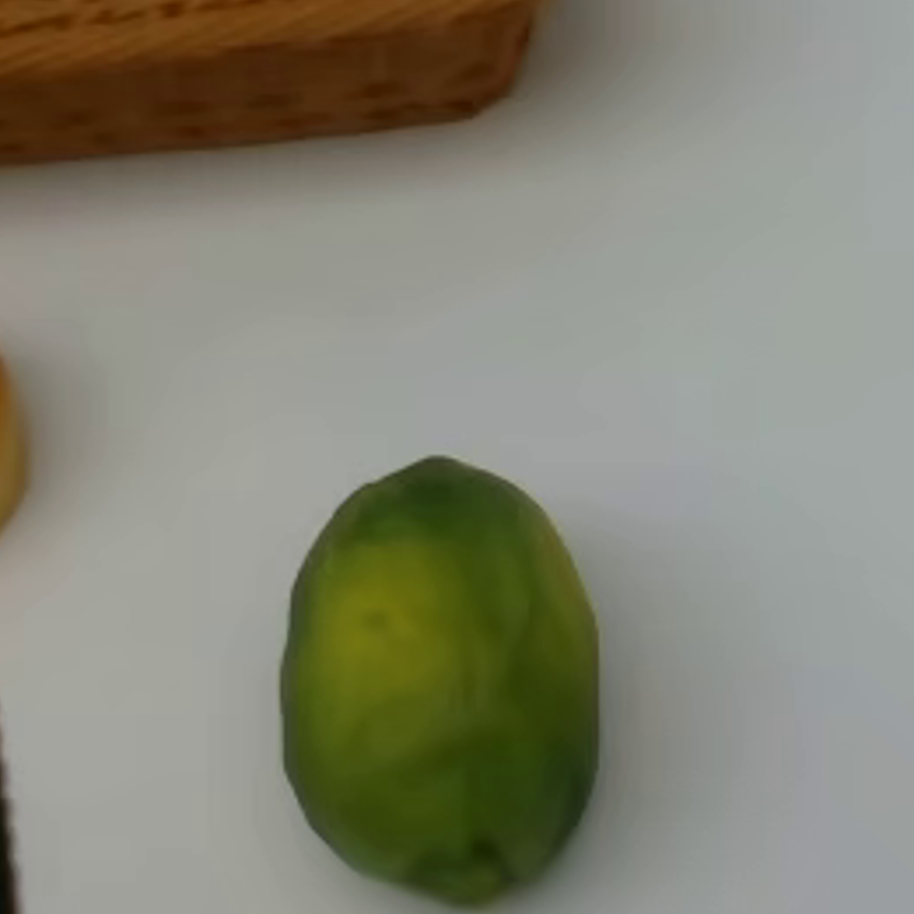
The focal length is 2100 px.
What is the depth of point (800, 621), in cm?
43.6
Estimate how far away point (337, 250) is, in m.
0.522
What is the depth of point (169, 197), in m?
0.540
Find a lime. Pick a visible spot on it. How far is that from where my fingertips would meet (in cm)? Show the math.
Where the fingertips would meet: at (717, 767), depth ≈ 12.0 cm
Lime: at (446, 670), depth ≈ 36.9 cm
Forward = object depth − fingertip depth = 36.9 − 12.0 = 24.9 cm
Right of the fingertips ≈ -3.8 cm
Down from the fingertips ≈ 4.7 cm
Distance = √(forward² + right² + down²) = √(24.9² + (-3.8)² + 4.7²) = 25.6 cm
